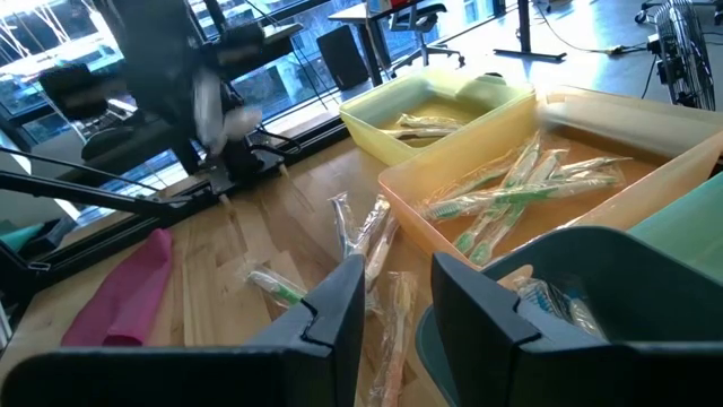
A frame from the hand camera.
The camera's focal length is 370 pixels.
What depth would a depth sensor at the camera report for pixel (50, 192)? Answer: 498 millimetres.
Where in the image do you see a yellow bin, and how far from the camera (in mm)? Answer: (435, 107), 631 millimetres
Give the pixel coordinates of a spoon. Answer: Not in this picture.
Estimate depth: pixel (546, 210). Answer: 352 millimetres.
